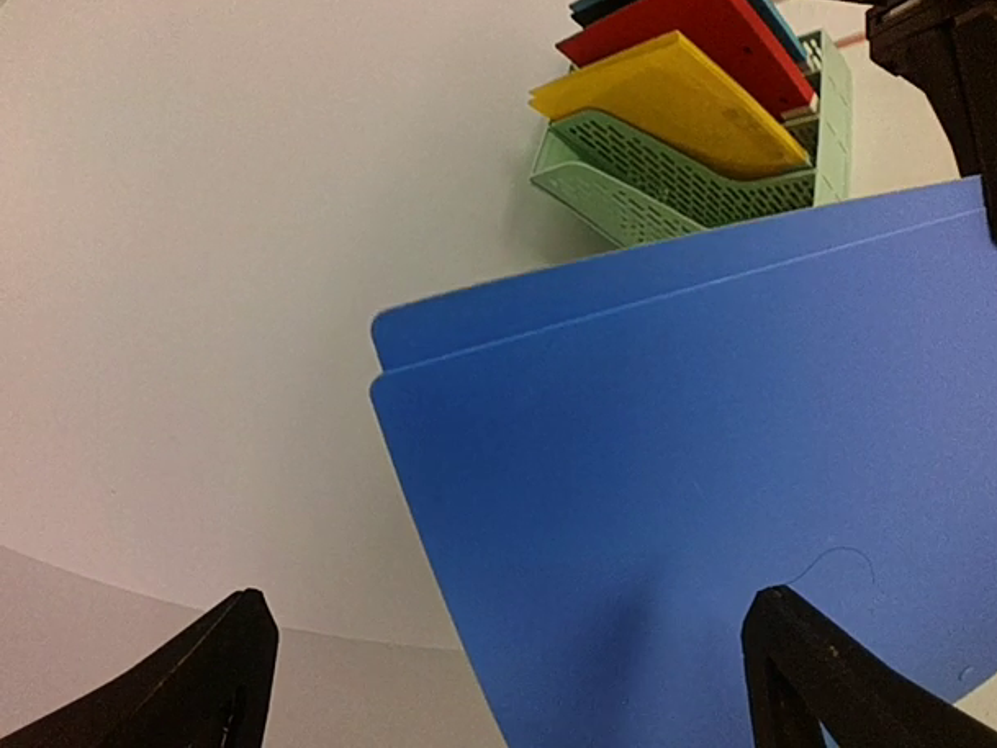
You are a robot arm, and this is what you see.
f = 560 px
### What's the left-right and up-down distance between where the gripper is pointing and the blue folder seen at (821, 421) (cm)?
right: 8.3, up: 1.4

